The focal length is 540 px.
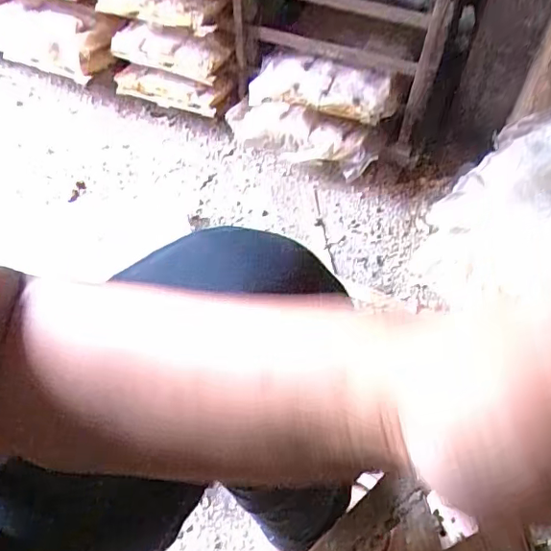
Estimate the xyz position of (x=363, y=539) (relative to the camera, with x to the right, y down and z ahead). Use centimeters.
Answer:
(5.6, 16.7, 34.2)

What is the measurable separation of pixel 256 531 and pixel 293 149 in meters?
0.668

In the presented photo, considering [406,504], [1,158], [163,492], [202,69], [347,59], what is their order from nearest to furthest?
[406,504]
[163,492]
[347,59]
[202,69]
[1,158]

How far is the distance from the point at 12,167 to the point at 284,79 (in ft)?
2.012

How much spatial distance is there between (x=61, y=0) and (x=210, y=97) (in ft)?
1.191

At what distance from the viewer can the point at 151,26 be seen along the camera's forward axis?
103.0 cm

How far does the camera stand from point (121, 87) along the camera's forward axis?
1164mm

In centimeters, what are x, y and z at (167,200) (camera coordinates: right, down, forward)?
(-22.6, -15.8, 113.4)

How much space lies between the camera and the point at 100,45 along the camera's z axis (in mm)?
1105

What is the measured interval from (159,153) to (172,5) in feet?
0.999

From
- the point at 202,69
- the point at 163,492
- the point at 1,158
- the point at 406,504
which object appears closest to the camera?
the point at 406,504

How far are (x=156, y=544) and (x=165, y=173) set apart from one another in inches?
34.23

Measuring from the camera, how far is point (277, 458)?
7.04 inches

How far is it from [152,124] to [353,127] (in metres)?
0.496

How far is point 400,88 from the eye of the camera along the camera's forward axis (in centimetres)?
90.1

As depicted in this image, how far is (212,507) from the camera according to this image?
717mm

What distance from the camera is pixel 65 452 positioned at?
227 mm

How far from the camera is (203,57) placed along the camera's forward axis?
100.0 centimetres

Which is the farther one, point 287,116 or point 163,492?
point 287,116

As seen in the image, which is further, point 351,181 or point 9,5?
point 9,5

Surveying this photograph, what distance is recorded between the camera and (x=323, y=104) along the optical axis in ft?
3.048

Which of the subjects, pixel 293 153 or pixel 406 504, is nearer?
pixel 406 504

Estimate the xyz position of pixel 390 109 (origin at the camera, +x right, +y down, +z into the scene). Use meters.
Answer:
(0.195, -0.281, 0.919)
